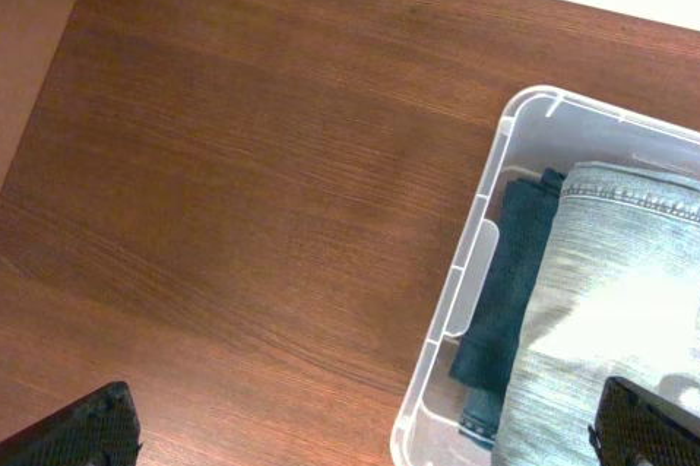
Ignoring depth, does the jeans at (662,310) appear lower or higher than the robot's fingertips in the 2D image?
Higher
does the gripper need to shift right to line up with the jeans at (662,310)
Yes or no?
Yes
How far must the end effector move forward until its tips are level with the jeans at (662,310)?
20.1 centimeters
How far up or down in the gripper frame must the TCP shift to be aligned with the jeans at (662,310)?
Down: 11.7 centimeters
